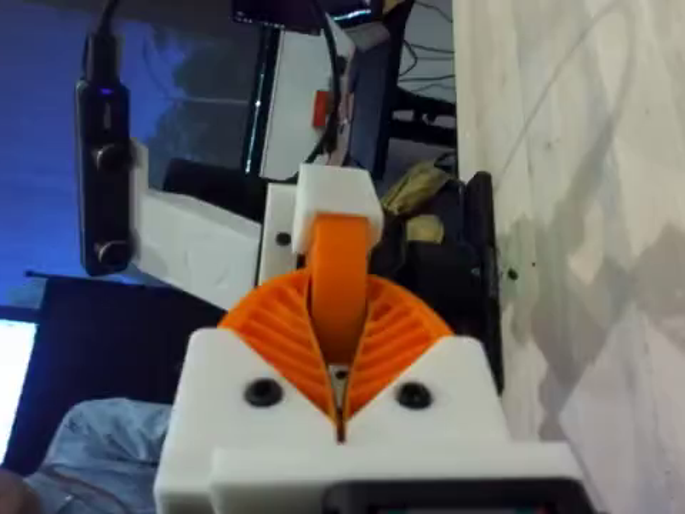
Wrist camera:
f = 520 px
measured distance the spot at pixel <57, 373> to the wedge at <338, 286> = 1965 millimeters
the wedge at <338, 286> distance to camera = 173 millimeters
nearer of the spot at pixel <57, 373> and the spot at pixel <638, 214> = the spot at pixel <638, 214>
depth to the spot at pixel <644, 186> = 287 millimeters
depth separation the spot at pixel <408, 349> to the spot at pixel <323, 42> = 2573 millimeters
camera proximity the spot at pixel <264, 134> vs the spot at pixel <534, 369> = the spot at pixel <534, 369>
